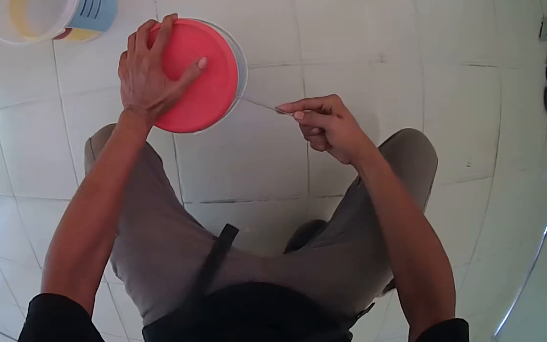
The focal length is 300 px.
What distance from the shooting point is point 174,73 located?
16.56 inches

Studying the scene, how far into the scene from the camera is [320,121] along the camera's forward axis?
445 millimetres

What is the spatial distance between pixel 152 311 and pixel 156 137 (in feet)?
1.355

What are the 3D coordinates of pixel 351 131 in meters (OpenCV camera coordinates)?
(0.119, -0.055, 0.434)

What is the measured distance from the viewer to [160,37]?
38.4cm

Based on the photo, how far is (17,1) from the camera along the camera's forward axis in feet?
1.129

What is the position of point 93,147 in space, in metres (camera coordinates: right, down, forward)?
(-0.294, -0.036, 0.429)

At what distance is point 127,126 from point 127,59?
0.360 feet

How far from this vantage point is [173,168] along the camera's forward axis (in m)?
0.685

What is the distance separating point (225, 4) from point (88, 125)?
1.464 ft

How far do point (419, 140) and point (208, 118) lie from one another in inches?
14.83

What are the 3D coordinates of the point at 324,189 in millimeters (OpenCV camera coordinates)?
(123, 44, 715)

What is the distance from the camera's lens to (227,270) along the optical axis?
0.446 m

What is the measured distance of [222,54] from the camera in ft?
1.394

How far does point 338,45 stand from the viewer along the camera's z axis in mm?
601

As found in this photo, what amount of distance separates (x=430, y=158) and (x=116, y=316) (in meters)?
1.033

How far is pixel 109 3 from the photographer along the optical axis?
0.501 metres

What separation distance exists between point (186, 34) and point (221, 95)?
0.110 meters
